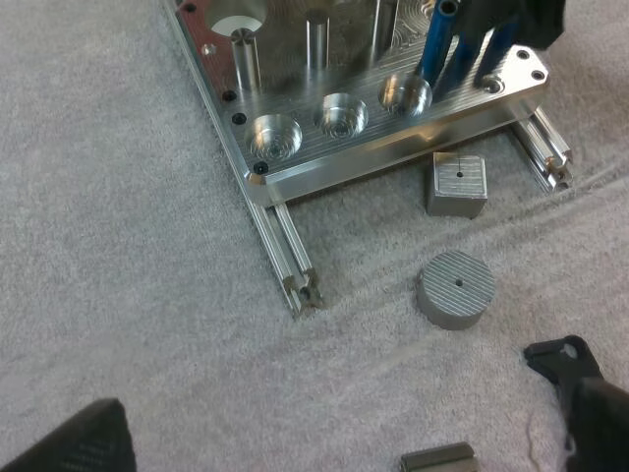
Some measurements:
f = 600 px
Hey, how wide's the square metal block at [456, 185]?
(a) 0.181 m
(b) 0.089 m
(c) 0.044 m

(c) 0.044 m

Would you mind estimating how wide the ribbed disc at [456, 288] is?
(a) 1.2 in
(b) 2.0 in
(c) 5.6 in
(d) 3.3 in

(b) 2.0 in

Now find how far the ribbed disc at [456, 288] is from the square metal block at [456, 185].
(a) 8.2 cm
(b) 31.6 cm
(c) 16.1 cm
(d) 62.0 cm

(a) 8.2 cm

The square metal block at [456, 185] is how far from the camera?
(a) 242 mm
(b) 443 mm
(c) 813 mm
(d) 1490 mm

(b) 443 mm

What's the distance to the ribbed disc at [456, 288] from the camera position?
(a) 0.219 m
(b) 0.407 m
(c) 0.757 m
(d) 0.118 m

(b) 0.407 m

